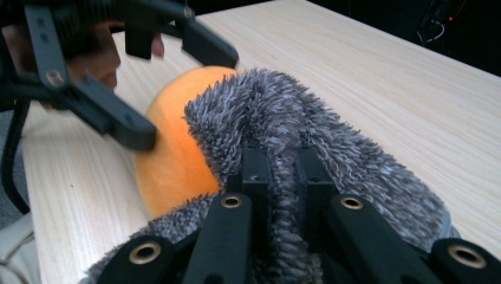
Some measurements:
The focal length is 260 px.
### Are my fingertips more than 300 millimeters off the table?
No

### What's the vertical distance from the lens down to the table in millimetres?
196 millimeters

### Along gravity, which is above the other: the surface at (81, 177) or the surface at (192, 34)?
The surface at (192, 34)

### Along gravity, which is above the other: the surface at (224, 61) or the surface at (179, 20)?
The surface at (179, 20)

